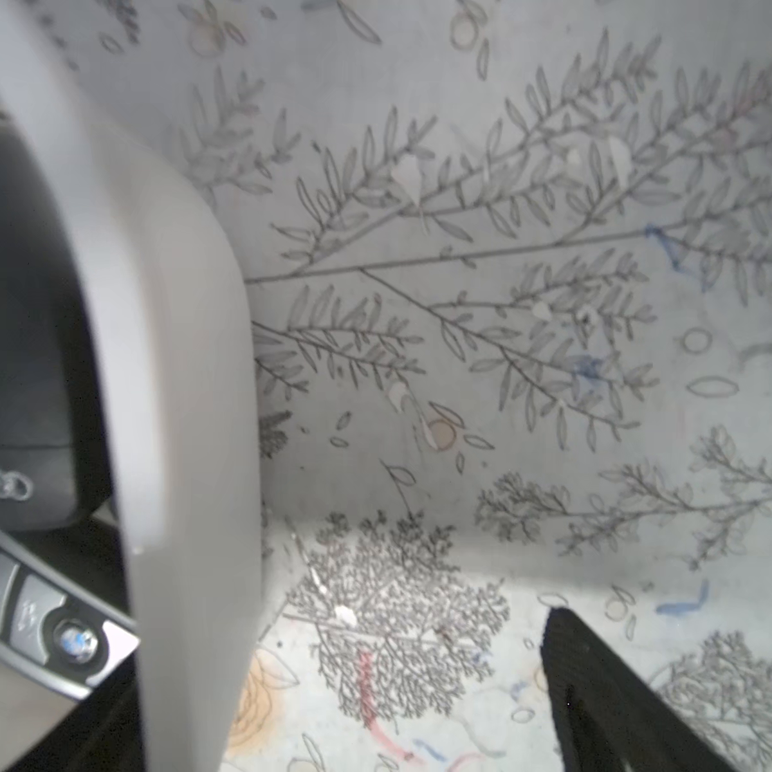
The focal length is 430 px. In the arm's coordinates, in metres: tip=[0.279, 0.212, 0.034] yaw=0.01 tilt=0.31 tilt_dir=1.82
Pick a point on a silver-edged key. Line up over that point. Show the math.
Silver-edged key: at (46, 621)
Going straight down, the gripper lands at: (380, 572)
Offset right in the image ≈ -0.078 m
Offset up in the image ≈ -0.003 m
Image right, in the arm's axes = (cos(yaw), sin(yaw)) = (cos(0.01), sin(0.01)) = (1.000, 0.010)
Image up, in the arm's axes = (-sin(yaw), cos(yaw)) = (-0.010, 1.000)
Move = offset right × image right + offset up × image up = -0.078 × (1.000, 0.010) + (-0.003) × (-0.010, 1.000) = (-0.078, -0.004) m
Goal = tip + move = (0.279, 0.212) + (-0.078, -0.004) = (0.201, 0.208) m
Distance to move = √((-0.078)² + (-0.004)²) = 0.078 m
Already lined up (within 0.02 m)? 0.078 ≥ 0.02, so no
